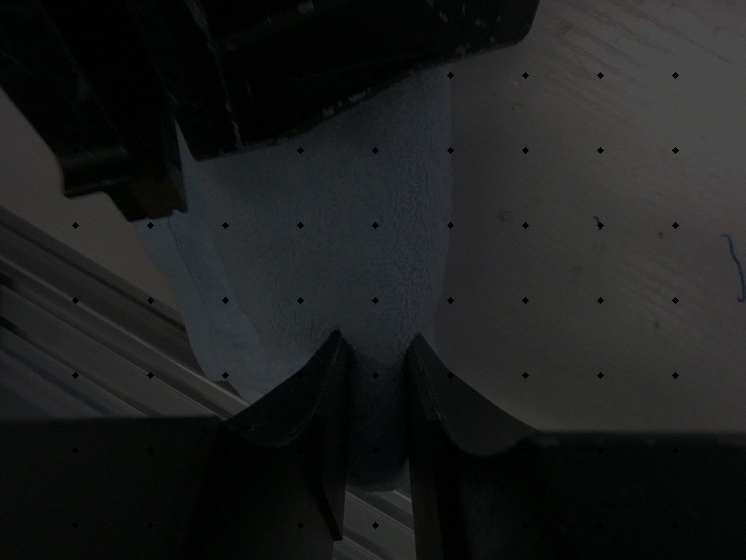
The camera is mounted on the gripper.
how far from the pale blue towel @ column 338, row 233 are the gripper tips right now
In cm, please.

~4.2 centimeters

